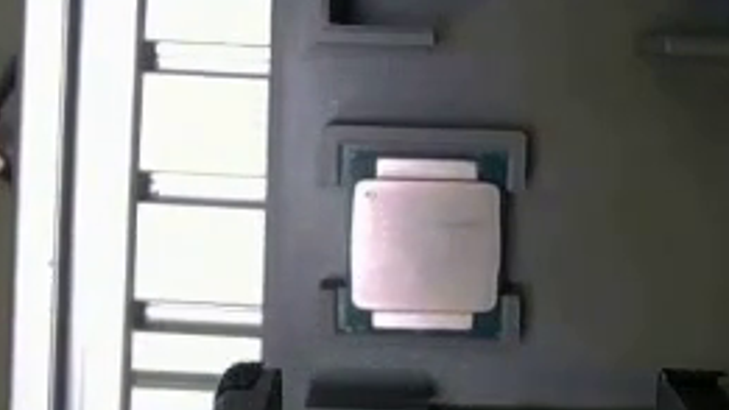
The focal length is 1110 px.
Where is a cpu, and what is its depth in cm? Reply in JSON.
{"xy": [425, 246], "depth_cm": 31.3}
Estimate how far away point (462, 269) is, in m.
0.31
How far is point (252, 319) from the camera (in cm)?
33.5
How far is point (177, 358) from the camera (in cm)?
33.7
